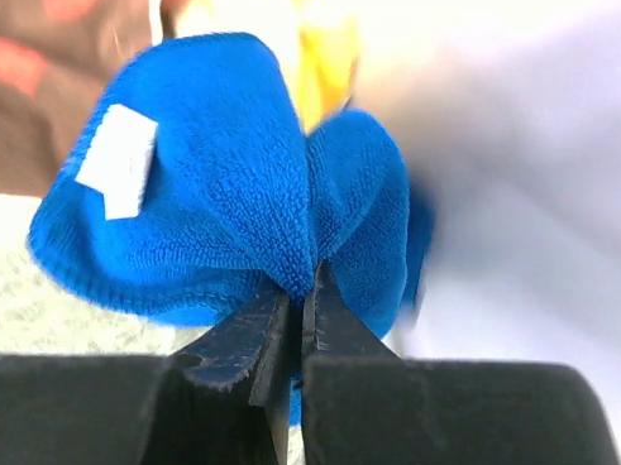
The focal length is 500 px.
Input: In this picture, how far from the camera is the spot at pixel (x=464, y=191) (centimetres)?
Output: Its depth is about 28.3 centimetres.
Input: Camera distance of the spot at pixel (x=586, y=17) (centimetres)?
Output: I'd estimate 16.7 centimetres.
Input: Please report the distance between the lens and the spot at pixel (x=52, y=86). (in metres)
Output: About 0.318 metres.
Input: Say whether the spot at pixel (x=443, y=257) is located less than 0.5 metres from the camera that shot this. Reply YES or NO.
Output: YES
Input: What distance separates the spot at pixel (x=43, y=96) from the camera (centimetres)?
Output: The spot at pixel (x=43, y=96) sits about 31.9 centimetres away.
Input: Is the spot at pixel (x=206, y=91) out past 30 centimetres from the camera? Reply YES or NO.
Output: NO
